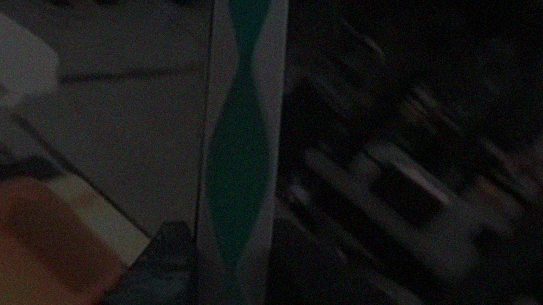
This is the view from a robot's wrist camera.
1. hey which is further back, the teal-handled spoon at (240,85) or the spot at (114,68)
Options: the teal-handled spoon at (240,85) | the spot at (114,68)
the spot at (114,68)
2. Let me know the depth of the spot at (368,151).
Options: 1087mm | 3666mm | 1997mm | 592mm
1087mm
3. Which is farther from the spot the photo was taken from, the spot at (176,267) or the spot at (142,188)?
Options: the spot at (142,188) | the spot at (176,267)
the spot at (142,188)
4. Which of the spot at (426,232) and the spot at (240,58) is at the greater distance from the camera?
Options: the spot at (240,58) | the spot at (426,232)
the spot at (426,232)
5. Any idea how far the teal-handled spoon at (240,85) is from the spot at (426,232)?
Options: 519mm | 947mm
947mm
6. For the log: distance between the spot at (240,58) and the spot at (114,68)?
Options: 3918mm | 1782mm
3918mm
